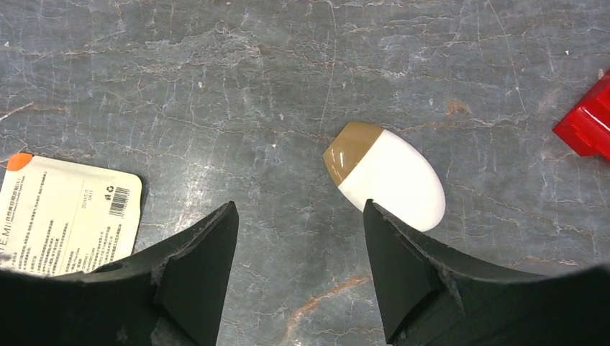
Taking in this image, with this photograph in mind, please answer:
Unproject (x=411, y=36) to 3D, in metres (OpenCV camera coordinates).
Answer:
(0.090, -0.115, 0.259)

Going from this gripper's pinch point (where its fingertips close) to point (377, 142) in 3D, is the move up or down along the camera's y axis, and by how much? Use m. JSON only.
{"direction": "up", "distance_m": 0.040}

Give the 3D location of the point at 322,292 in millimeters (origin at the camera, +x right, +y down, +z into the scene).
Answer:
(15, 92, 242)

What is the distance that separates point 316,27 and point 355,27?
1.29 inches

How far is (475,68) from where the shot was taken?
257 millimetres

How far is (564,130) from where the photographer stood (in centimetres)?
24.6

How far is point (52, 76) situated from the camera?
0.258 m

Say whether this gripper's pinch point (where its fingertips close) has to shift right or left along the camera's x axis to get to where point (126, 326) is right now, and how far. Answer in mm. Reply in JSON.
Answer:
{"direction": "left", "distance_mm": 32}

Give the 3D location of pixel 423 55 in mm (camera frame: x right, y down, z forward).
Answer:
(100, -99, 258)

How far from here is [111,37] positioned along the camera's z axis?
10.27 inches

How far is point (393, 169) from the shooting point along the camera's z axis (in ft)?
0.738

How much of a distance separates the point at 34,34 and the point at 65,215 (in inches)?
6.14

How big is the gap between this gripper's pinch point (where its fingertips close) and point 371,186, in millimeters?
91

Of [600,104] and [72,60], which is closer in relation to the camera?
[600,104]

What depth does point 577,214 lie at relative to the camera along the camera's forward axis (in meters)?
0.246

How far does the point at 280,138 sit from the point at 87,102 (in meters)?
0.164

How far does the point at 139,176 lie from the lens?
0.822ft

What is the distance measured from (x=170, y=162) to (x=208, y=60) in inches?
3.55

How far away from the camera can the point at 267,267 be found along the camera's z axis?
244 millimetres

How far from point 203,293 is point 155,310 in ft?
0.108

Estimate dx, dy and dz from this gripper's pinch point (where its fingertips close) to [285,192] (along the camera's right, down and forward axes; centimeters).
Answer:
(-1.3, -0.2, 9.9)

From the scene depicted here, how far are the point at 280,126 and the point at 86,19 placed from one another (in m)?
0.190

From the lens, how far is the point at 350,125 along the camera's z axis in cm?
23.5
